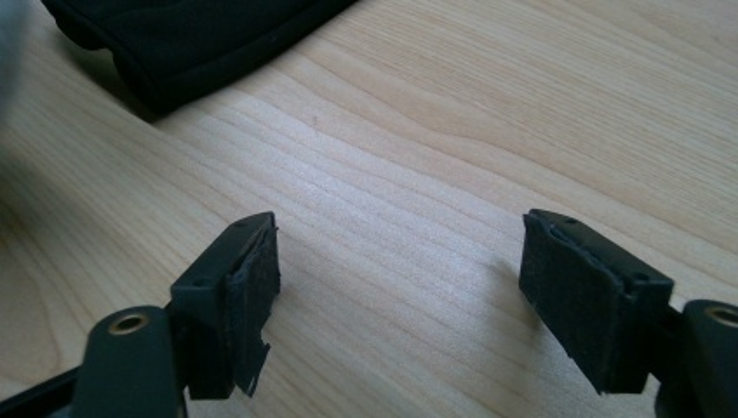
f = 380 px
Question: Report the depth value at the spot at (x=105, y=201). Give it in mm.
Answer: About 120 mm.

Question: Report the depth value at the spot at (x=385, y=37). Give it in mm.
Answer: About 161 mm.

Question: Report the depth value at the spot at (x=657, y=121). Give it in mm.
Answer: About 139 mm.

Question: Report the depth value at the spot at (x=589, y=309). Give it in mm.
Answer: About 68 mm.

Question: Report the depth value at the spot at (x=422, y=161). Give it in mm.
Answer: About 129 mm.

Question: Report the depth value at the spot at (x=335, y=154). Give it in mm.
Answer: About 130 mm.

